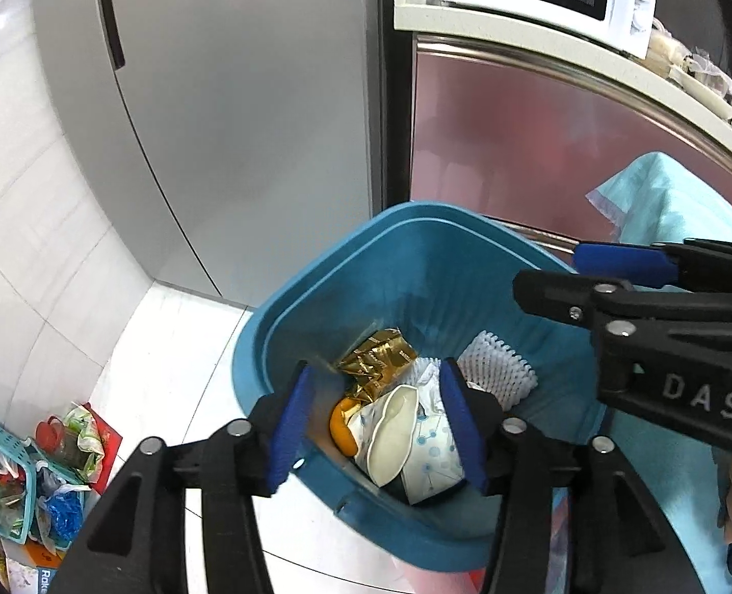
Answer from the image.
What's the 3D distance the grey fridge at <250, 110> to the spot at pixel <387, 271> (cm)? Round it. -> 43 cm
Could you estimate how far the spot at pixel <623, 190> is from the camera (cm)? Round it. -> 27 cm
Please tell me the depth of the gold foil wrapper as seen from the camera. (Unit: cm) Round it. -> 30 cm
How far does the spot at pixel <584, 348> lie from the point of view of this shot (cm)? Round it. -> 19 cm
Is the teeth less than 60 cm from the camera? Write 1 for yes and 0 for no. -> This photo doesn't show any teeth.
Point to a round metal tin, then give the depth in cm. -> This image doesn't seem to have a round metal tin in it.
